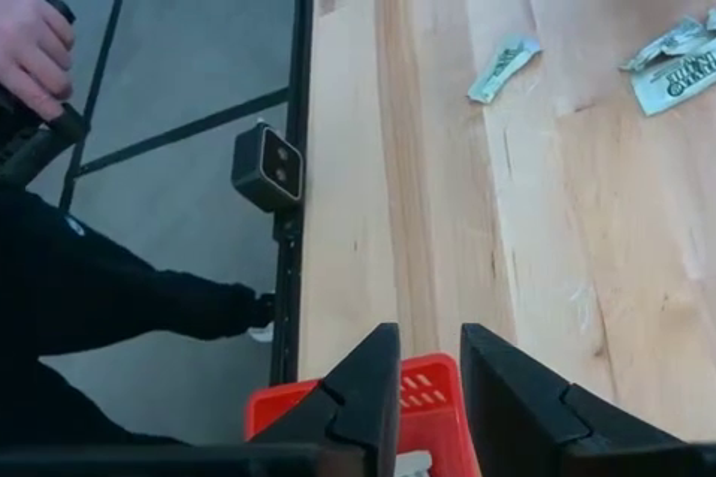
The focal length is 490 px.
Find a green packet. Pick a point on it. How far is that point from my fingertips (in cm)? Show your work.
Where the fingertips would meet: pixel (439, 349), depth ≈ 10.9 cm
Green packet: pixel (520, 47), depth ≈ 33.6 cm
Forward = object depth - fingertip depth = 33.6 - 10.9 = 22.7 cm
Right of the fingertips ≈ 7.9 cm
Down from the fingertips ≈ -17.0 cm
Distance = √(forward² + right² + down²) = √(22.7² + 7.9² + (-17.0)²) = 29.4 cm
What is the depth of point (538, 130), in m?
0.313
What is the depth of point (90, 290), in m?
0.783
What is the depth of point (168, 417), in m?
1.311
